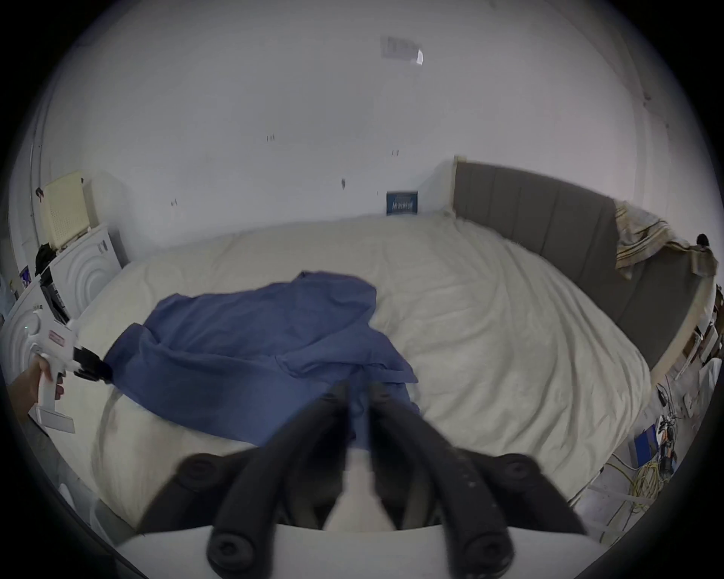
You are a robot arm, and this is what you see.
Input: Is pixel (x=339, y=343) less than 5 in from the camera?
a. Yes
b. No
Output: b
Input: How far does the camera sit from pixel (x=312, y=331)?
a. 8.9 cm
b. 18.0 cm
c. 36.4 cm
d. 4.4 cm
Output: c
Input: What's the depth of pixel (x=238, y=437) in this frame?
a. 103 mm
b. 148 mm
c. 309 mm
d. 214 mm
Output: d
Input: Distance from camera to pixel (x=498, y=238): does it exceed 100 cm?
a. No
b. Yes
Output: a
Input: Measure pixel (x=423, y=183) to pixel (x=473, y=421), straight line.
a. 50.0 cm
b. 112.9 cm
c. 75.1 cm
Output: b
